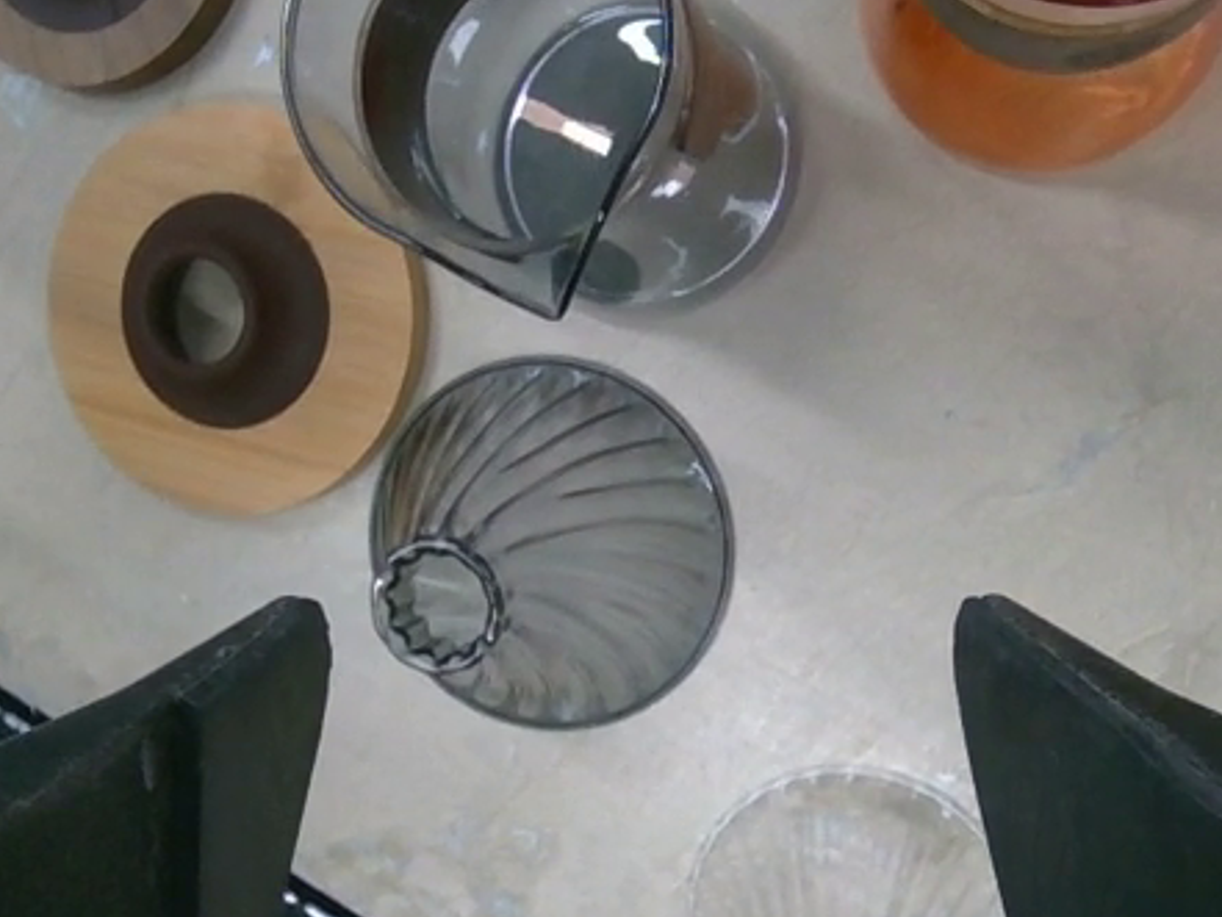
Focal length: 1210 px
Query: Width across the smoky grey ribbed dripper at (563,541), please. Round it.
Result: 11 cm
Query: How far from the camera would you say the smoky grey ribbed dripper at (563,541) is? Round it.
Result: 35 cm
